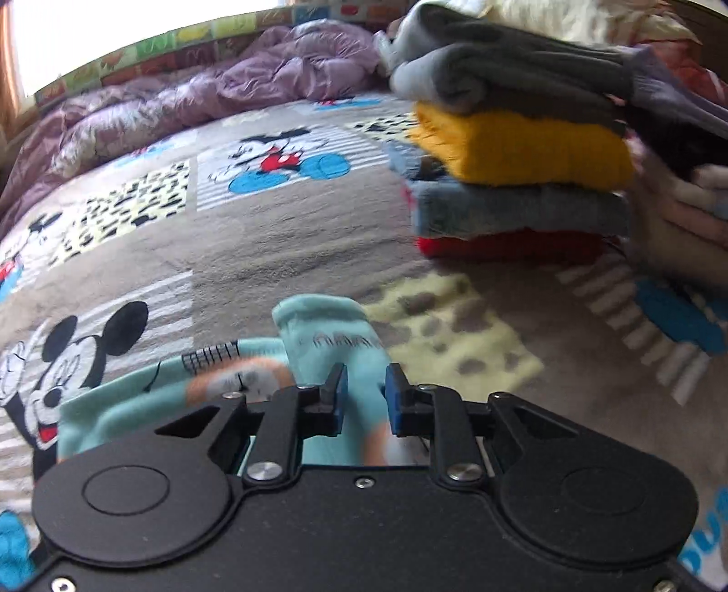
Quick one: depth of the spot at pixel (609, 215)?
(A) 243 mm
(B) 511 mm
(C) 1073 mm

(A)

Am I right that the spot at pixel (535, 318) is closer to the camera than the spot at pixel (340, 148), or not?
(A) No
(B) Yes

(B)

I'm trying to tell which is farther from the camera, the spot at pixel (344, 157) or the spot at pixel (365, 234).
(A) the spot at pixel (344, 157)
(B) the spot at pixel (365, 234)

(A)

When you look at this picture and think about how far things are from the camera, which would you say is nearer, the spot at pixel (154, 204) or the spot at pixel (607, 282)?
(A) the spot at pixel (154, 204)
(B) the spot at pixel (607, 282)

(B)

Using depth, how far is the spot at pixel (607, 282) from the spot at pixel (365, 234)?
(A) 240 mm
(B) 437 mm

(A)

What is the distance between the spot at pixel (609, 215) and the spot at pixel (344, 157), measured point to point?
(A) 386 mm
(B) 224 mm
(C) 666 mm

(A)

